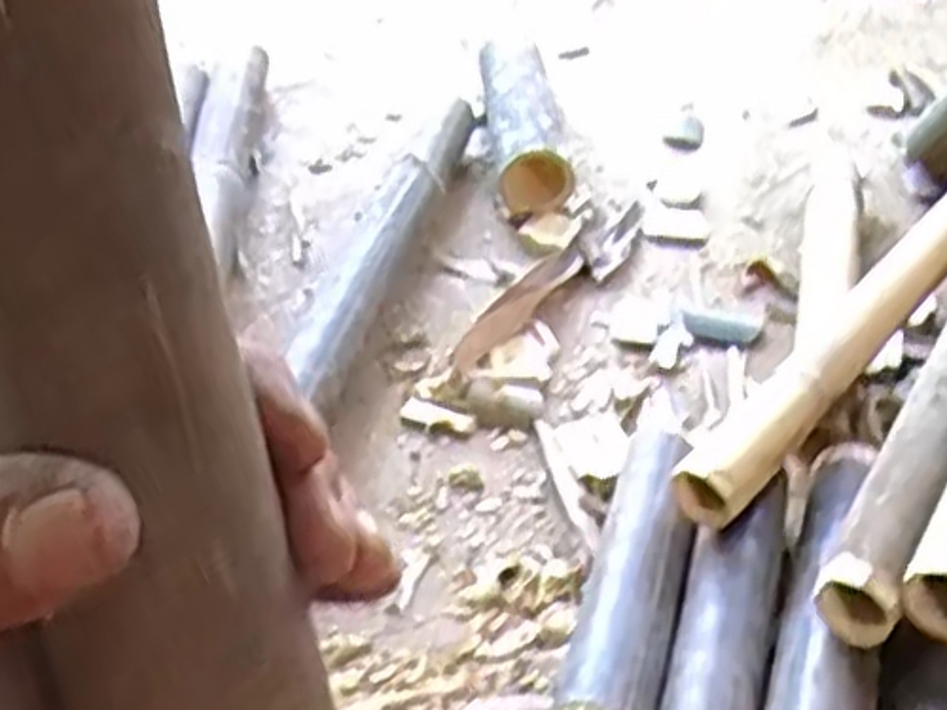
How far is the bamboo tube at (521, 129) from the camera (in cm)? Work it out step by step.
Opposite edges: (509, 39), (541, 213)
Real size ~ 18.0 cm
Size in the image = sqrt((541 - 509)**2 + (213 - 39)**2) = 177 px
Focal length ~ 1200 px
Depth = focal length * real size / size in the image = 1200 * 18.0 / 177 = 122.0 cm
